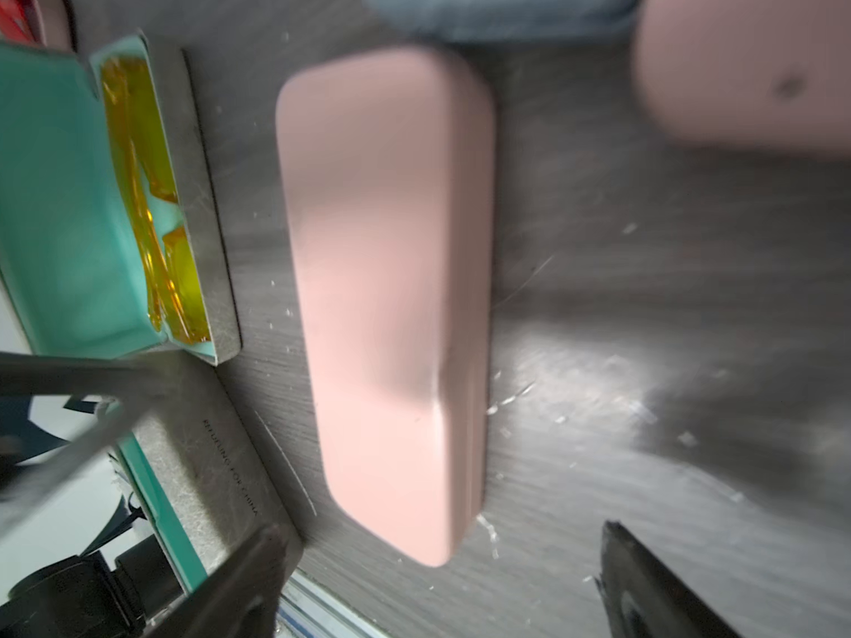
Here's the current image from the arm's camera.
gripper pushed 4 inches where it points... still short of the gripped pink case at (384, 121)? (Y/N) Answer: N
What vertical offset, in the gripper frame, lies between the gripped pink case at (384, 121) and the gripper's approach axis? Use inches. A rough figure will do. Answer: Just 3 inches up.
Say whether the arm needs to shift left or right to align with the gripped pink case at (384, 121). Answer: Left, that's it.
